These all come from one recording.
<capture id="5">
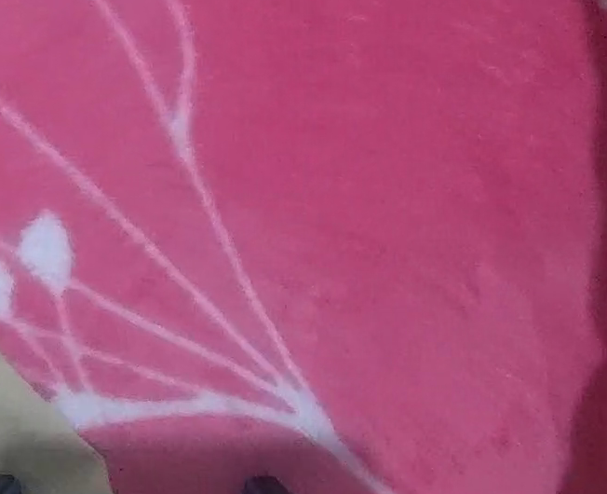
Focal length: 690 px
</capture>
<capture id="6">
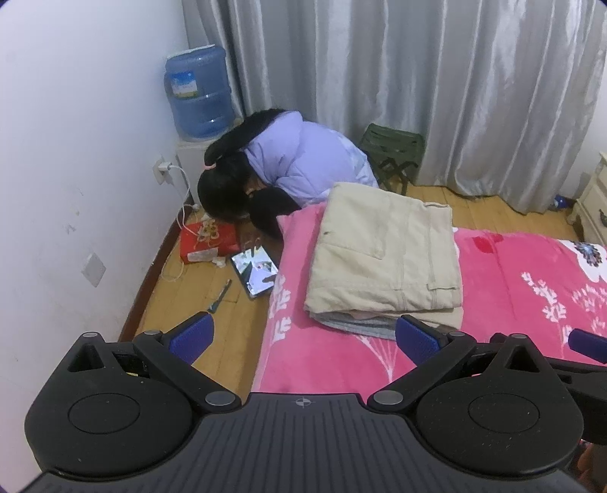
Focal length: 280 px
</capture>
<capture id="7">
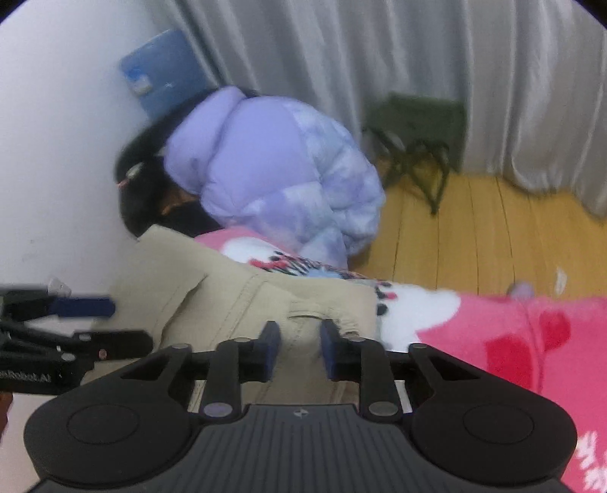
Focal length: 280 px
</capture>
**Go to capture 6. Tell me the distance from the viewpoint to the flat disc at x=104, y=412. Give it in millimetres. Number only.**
47

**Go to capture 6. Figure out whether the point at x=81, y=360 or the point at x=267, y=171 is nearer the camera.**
point at x=81, y=360

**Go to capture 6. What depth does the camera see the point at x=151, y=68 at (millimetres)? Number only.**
805

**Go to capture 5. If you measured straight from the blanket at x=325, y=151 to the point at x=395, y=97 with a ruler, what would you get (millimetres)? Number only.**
25

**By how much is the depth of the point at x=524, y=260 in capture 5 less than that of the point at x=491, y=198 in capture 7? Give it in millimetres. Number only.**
668

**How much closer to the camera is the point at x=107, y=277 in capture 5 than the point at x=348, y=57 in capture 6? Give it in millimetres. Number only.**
840

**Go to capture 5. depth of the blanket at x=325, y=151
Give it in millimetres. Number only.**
158

